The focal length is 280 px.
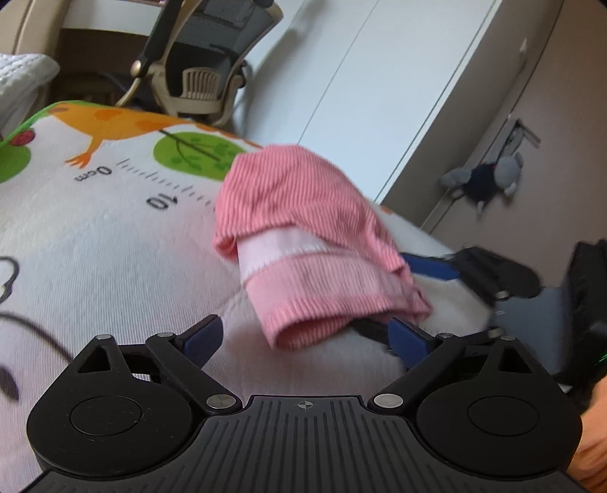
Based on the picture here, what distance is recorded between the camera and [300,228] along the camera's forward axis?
187mm

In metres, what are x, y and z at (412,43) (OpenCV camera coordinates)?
(0.314, -0.617, 0.629)

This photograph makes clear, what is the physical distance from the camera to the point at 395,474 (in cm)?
4.0

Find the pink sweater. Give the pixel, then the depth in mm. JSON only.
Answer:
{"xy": [303, 235], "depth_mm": 184}

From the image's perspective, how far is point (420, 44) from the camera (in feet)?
2.018

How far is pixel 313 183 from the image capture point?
232 millimetres

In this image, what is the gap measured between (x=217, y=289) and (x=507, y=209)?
46.26 inches

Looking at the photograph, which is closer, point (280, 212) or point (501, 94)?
point (280, 212)

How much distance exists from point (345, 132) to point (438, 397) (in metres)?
0.894

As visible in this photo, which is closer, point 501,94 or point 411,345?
point 411,345

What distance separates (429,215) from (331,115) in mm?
649

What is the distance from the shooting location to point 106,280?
14.1 cm

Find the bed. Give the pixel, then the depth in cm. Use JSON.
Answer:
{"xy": [95, 247], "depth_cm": 15.4}

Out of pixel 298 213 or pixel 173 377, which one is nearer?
pixel 173 377

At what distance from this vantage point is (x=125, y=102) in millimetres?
692

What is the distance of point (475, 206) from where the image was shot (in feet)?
3.372

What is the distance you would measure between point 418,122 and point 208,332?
776 mm

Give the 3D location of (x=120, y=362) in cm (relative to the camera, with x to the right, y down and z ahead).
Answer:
(-5.7, 3.4, 6.9)

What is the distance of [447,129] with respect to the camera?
74.3 centimetres
